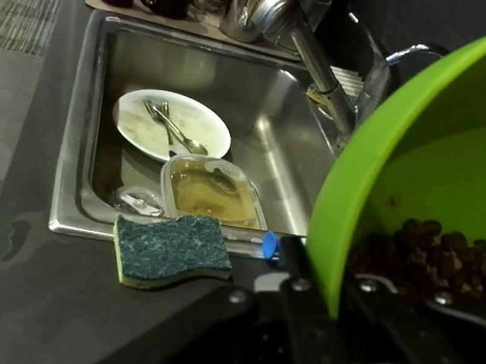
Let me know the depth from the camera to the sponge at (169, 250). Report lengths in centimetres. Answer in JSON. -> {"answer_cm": 43.0}
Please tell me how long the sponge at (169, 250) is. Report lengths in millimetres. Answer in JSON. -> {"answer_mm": 108}
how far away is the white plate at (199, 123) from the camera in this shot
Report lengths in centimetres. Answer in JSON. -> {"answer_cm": 85.8}
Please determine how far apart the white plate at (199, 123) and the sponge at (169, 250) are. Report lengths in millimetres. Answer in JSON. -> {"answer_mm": 479}
